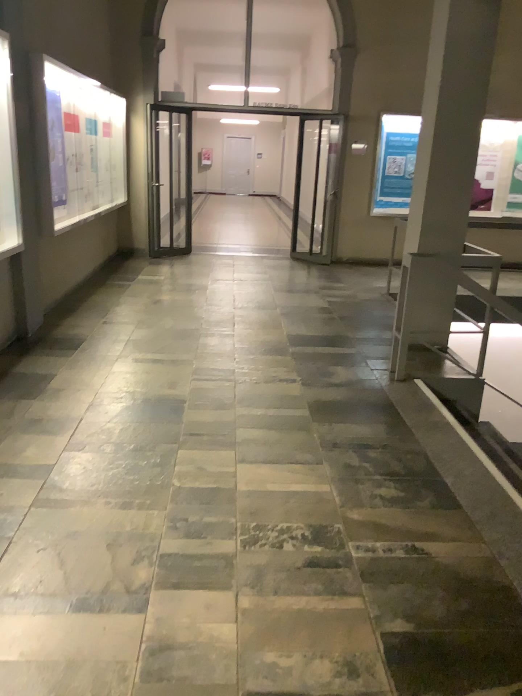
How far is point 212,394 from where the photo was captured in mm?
3787

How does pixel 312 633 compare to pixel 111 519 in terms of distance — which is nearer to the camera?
pixel 312 633

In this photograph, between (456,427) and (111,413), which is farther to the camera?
(456,427)

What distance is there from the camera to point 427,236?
4656mm

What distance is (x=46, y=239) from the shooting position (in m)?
4.92

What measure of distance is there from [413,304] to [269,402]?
170 centimetres

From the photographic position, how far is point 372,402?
381 centimetres

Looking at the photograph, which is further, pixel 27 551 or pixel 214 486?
pixel 214 486

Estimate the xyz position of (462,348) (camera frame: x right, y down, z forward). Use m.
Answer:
(1.68, 0.06, 4.79)

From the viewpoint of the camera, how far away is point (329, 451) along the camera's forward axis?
10.2 ft

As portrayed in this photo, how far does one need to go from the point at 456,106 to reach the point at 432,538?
339 cm

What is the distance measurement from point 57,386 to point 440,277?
304 cm

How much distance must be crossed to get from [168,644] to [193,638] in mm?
79

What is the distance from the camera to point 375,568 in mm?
2225

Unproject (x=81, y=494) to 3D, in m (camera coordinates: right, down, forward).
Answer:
(-0.80, 0.70, 2.60)

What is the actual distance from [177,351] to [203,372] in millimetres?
520

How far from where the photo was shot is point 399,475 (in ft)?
9.57

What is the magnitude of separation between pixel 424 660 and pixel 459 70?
13.4 ft

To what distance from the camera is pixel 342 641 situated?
188 cm

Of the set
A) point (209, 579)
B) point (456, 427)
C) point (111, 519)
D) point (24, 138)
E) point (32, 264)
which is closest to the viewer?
point (209, 579)

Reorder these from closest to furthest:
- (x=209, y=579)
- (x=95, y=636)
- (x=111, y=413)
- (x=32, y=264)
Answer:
(x=95, y=636), (x=209, y=579), (x=111, y=413), (x=32, y=264)

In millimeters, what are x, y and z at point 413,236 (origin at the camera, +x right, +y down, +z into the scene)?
(1242, -841, 4668)

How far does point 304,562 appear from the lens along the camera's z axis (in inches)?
88.1
